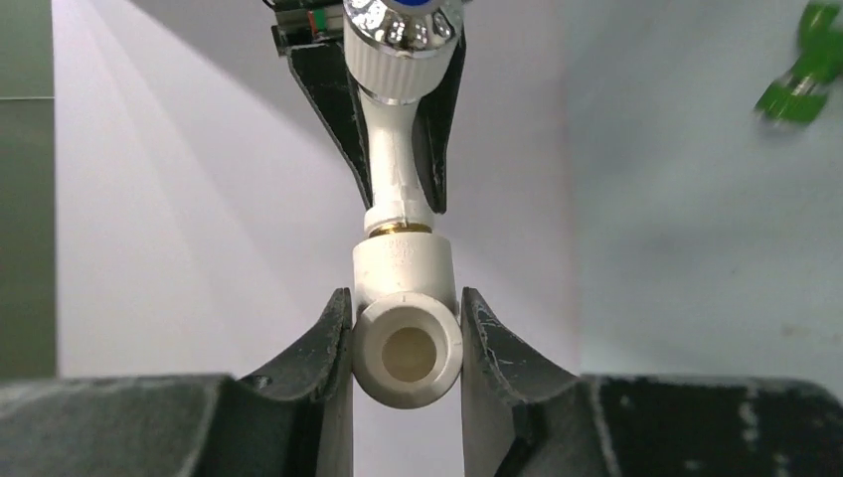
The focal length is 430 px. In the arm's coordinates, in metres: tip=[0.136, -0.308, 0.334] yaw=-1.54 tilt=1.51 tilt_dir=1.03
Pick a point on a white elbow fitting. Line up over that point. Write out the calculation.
White elbow fitting: pixel (408, 335)
Going straight down, the gripper lands at: (417, 290)
Gap right in the picture ≈ 0.015 m (measured parallel to the ground, though from here the point appears left of the landing spot)
Gap up in the picture ≈ -0.009 m
Picture right, in the arm's axes = (cos(yaw), sin(yaw)) = (cos(-1.54), sin(-1.54)) = (0.031, -1.000)
Picture up, in the arm's axes = (-sin(yaw), cos(yaw)) = (1.000, 0.031)
Move = gap right · picture right + gap up · picture up = 0.015 · (0.031, -1.000) + (-0.009) · (1.000, 0.031) = (-0.009, -0.015) m
Target = tip + move = (0.136, -0.308) + (-0.009, -0.015) = (0.127, -0.323) m
Distance to move = √((-0.009)² + (-0.015)²) = 0.017 m
Lined up before the move (within 0.02 m)? 0.017 < 0.02, so yes
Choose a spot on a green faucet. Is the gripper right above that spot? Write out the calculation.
Green faucet: pixel (791, 103)
Going straight down, the gripper lands at: (417, 290)
Gap right in the picture ≈ -0.173 m (measured parallel to the ground, though from here the point appears right of the landing spot)
Gap up in the picture ≈ 0.061 m
Picture right, in the arm's axes = (cos(yaw), sin(yaw)) = (cos(-1.54), sin(-1.54)) = (0.031, -1.000)
Picture up, in the arm's axes = (-sin(yaw), cos(yaw)) = (1.000, 0.031)
Move = gap right · picture right + gap up · picture up = -0.173 · (0.031, -1.000) + 0.061 · (1.000, 0.031) = (0.056, 0.175) m
Target = tip + move = (0.136, -0.308) + (0.056, 0.175) = (0.192, -0.133) m
Distance to move = √(0.056² + 0.175²) = 0.184 m
Lined up (within 0.02 m)? 0.184 ≥ 0.02, so no
